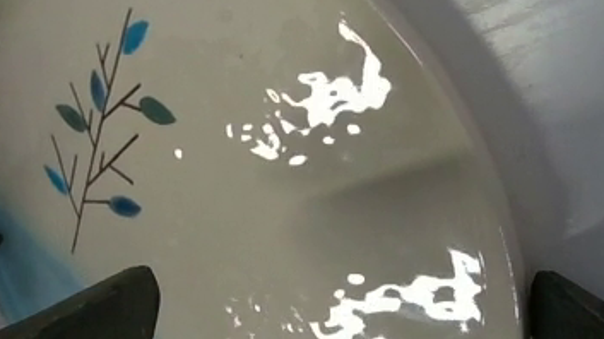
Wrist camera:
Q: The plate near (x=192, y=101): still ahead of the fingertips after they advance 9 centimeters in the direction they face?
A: No.
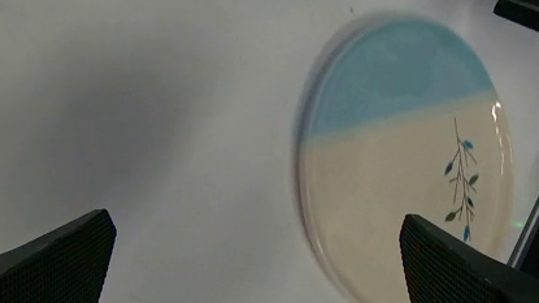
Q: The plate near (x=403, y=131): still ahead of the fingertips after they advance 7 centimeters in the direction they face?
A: Yes.
